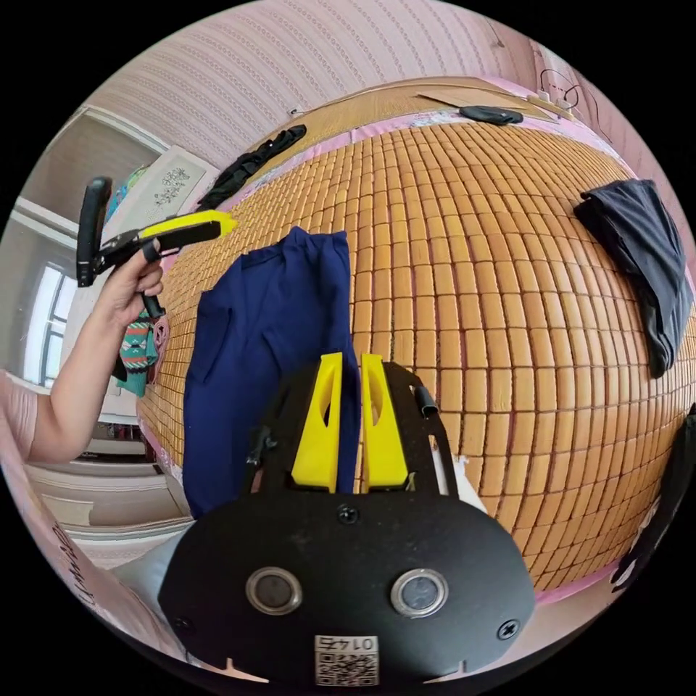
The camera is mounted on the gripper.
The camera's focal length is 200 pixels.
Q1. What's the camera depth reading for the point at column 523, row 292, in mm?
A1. around 155 millimeters

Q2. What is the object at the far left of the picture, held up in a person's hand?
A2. It is a black hand-held gripper with yellow jaws.

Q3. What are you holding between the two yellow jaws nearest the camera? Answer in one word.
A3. Nothing

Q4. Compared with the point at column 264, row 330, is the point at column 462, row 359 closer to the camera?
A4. yes

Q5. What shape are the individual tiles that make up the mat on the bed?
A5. Small rectangles

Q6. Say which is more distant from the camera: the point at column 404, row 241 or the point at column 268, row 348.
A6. the point at column 268, row 348

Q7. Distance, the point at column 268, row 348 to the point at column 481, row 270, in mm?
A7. around 290 millimeters

